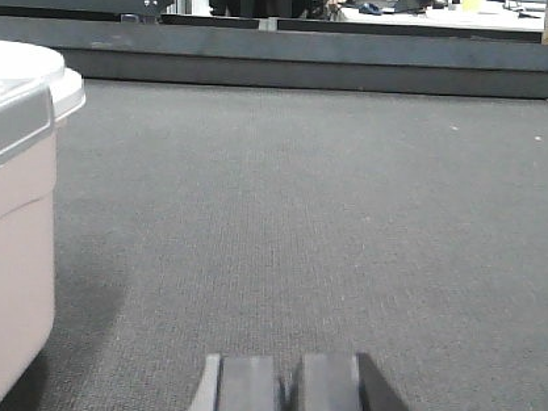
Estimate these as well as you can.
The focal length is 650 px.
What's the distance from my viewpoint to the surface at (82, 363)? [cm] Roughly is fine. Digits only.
35
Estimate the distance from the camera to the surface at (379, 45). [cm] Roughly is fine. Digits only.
92
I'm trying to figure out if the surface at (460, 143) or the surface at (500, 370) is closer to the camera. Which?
surface at (500, 370)
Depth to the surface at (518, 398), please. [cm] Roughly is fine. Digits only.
33
